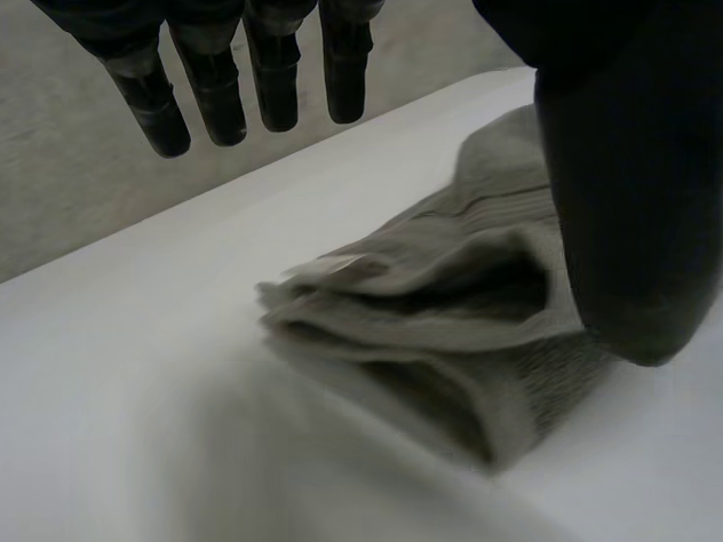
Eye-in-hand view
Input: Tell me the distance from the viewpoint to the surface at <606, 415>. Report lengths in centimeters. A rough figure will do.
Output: That's 16 centimeters.
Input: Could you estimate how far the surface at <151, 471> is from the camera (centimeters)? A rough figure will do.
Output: I'd say 20 centimeters.
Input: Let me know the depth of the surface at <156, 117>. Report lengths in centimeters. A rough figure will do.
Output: Around 13 centimeters.
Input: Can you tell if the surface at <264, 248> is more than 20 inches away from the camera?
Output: No.
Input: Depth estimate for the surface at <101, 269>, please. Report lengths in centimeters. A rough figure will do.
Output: Maybe 47 centimeters.
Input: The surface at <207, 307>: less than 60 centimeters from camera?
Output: Yes.
